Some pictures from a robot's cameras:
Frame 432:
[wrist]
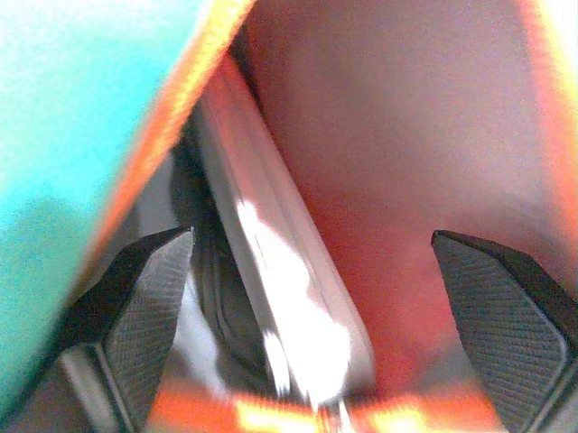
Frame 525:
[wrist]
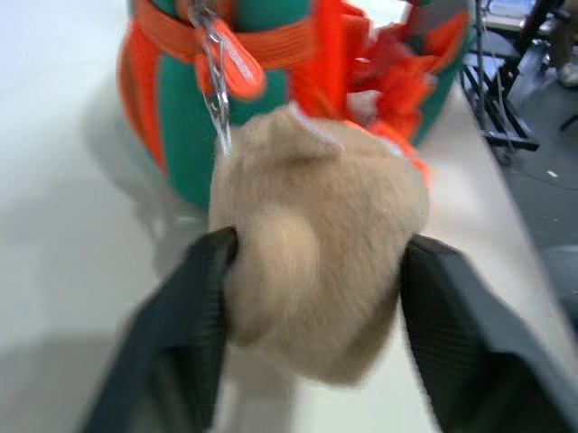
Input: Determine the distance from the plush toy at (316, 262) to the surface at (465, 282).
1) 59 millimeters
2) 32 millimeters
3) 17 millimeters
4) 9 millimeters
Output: 2)
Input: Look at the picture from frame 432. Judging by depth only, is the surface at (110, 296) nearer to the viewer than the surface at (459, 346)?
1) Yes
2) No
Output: 1)
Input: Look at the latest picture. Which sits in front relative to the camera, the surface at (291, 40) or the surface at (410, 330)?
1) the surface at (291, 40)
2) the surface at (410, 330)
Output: 2)
